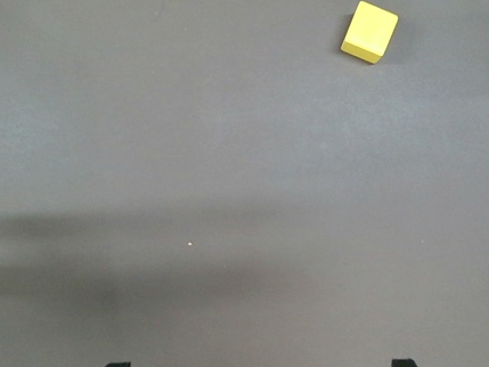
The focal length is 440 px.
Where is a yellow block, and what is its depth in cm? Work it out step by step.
Position in the image: (373, 24)
Edges: (350, 24), (389, 41)
Span in the image = √((389 - 350)² + (41 - 24)²) = 43 px
Physical span ≈ 5.0 cm
Distance from the camera = focal length · physical span / span in the image = 440 · 5.0 / 43 = 51.2 cm
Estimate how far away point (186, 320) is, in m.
0.61
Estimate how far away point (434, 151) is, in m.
0.57
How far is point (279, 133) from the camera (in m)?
0.58
